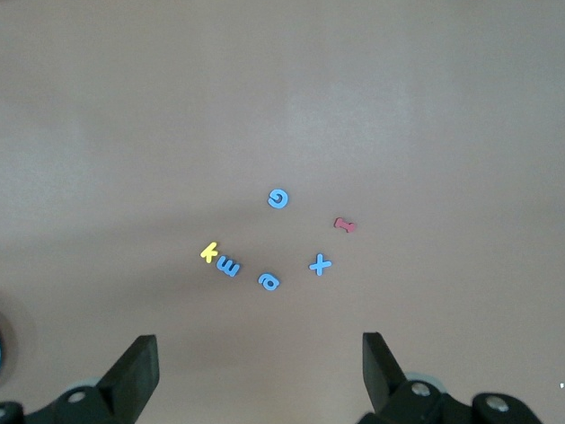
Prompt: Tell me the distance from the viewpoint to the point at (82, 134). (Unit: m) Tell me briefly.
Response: The camera sees the point at (82, 134) at a depth of 0.569m.

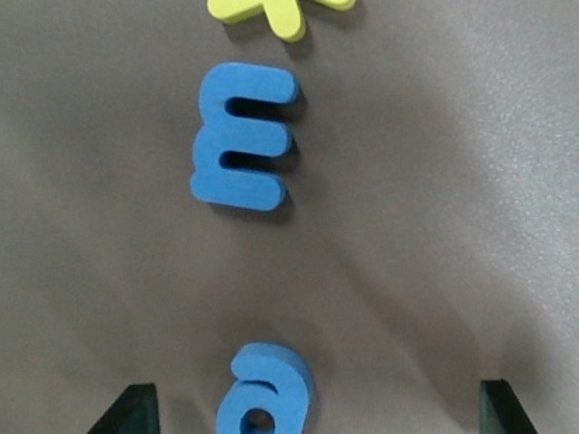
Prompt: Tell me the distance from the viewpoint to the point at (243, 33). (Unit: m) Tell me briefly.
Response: The camera sees the point at (243, 33) at a depth of 0.144m.

